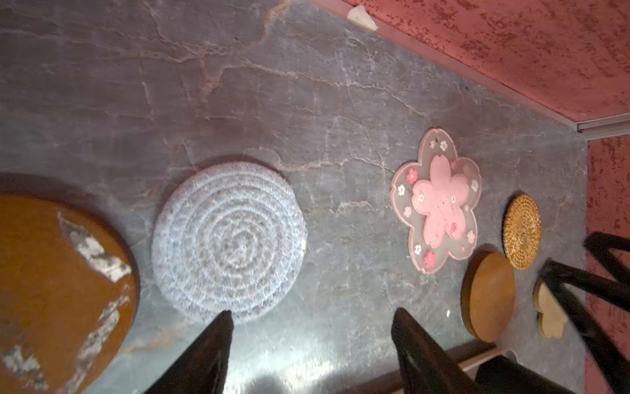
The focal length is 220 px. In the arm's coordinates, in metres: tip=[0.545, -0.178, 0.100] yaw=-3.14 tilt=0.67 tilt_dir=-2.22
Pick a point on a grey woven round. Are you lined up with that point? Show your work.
Grey woven round: pixel (229, 242)
Where the gripper would land if lowered vertically: (266, 272)
Gap right in the picture ≈ -0.027 m
Gap up in the picture ≈ 0.022 m
Picture right, in the arm's axes = (cos(yaw), sin(yaw)) = (cos(-3.14), sin(-3.14)) = (-1.000, -0.002)
Picture up, in the arm's axes = (-sin(yaw), cos(yaw)) = (0.002, -1.000)
Move = gap right × picture right + gap up × picture up = -0.027 × (-1.000, -0.002) + 0.022 × (0.002, -1.000) = (0.027, -0.022) m
Goal = tip + move = (0.545, -0.178) + (0.027, -0.022) = (0.572, -0.200) m
Distance to move = √(0.027² + (-0.022)²) = 0.035 m
Lined up (within 0.02 m)? 0.035 ≥ 0.02, so no
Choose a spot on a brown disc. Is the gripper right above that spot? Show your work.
Brown disc: pixel (52, 290)
Where the gripper would land if lowered vertically: (266, 272)
Gap right in the picture ≈ -0.113 m
Gap up in the picture ≈ 0.005 m (measured parallel to the ground, though from here the point appears below the landing spot)
Picture right, in the arm's axes = (cos(yaw), sin(yaw)) = (cos(-3.14), sin(-3.14)) = (-1.000, -0.002)
Picture up, in the arm's axes = (-sin(yaw), cos(yaw)) = (0.002, -1.000)
Move = gap right × picture right + gap up × picture up = -0.113 × (-1.000, -0.002) + 0.005 × (0.002, -1.000) = (0.113, -0.005) m
Goal = tip + move = (0.545, -0.178) + (0.113, -0.005) = (0.658, -0.183) m
Distance to move = √(0.113² + (-0.005)²) = 0.113 m
Lined up (within 0.02 m)? 0.113 ≥ 0.02, so no
